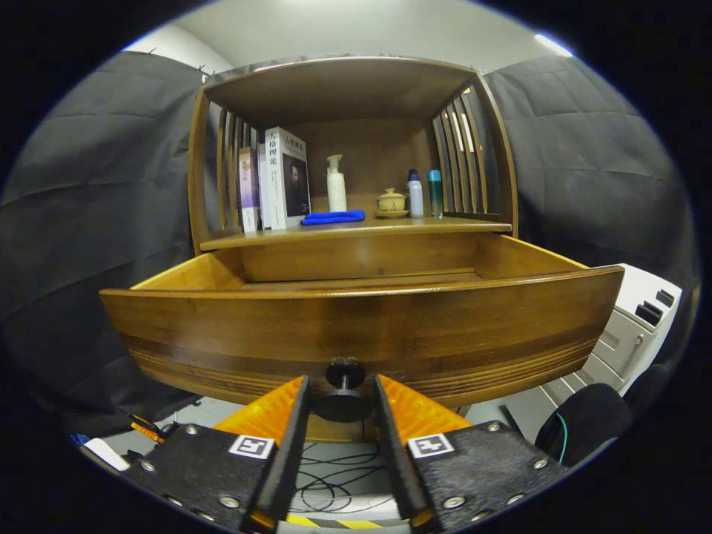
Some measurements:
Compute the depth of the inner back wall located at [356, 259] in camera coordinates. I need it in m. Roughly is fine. 0.47
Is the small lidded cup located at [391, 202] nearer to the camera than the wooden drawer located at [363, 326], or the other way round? wooden drawer
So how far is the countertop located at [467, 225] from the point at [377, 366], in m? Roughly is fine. 0.30
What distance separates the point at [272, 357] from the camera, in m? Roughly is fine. 0.15
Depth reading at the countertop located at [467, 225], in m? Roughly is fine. 0.35
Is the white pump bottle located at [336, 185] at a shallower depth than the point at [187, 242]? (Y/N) Y.
